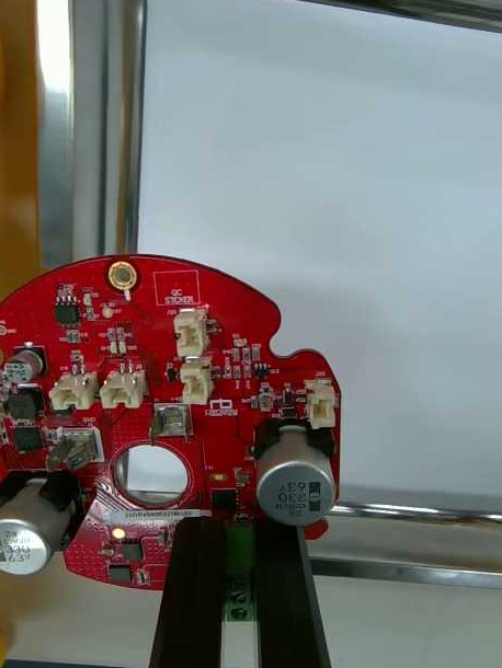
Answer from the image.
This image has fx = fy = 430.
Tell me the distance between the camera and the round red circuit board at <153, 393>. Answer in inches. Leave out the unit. 3.9
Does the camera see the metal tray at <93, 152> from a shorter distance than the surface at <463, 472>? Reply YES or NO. YES
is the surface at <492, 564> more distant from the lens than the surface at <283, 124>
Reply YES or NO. YES
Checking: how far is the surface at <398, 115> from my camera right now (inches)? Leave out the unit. 6.3
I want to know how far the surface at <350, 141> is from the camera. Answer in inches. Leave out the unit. 6.4
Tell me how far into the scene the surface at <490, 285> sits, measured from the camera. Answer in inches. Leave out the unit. 7.3
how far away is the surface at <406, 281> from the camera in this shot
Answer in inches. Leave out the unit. 7.2
